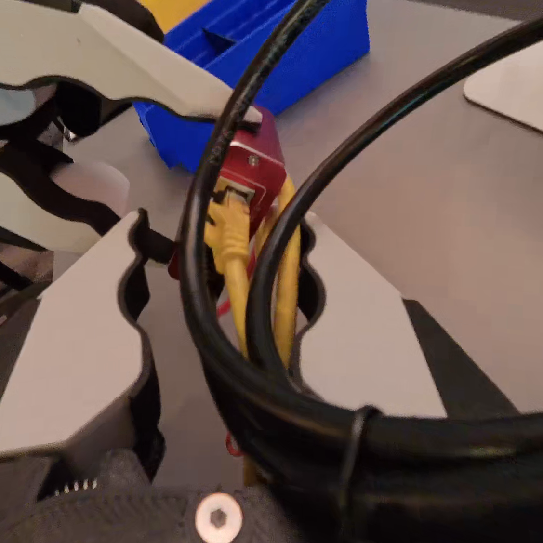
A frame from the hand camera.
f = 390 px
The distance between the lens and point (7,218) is 0.14 meters.
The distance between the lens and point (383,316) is 0.09 meters.
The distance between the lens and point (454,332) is 0.25 meters.
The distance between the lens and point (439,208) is 0.31 meters.
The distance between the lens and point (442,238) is 0.29 meters.
